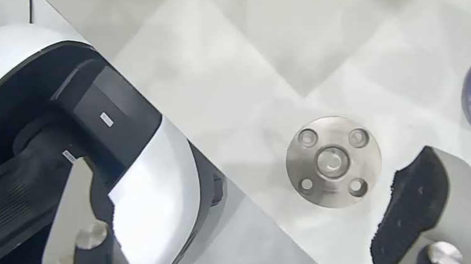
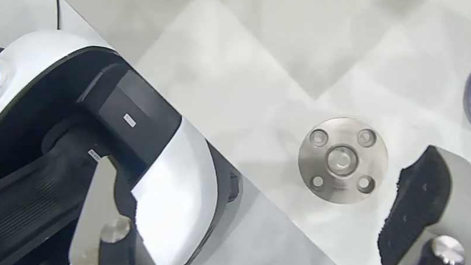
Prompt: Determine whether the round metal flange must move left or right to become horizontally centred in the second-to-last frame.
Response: Left

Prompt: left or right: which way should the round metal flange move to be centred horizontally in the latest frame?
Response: Left

